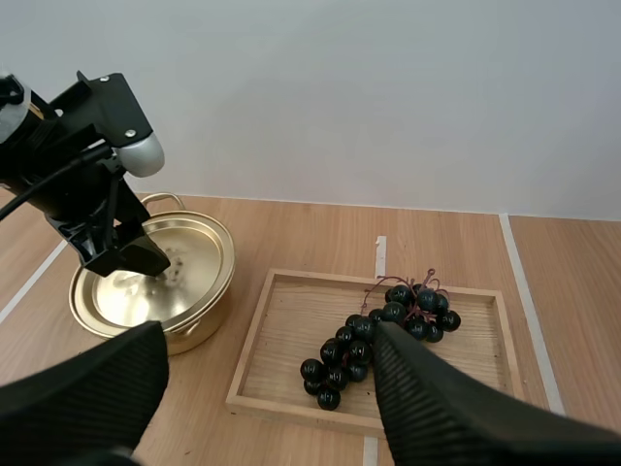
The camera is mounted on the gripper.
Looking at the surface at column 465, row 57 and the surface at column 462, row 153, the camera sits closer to the surface at column 465, row 57.
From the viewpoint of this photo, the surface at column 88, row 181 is 273 millimetres away.
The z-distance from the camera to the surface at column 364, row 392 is 353 millimetres.
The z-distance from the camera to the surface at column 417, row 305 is 358 millimetres.
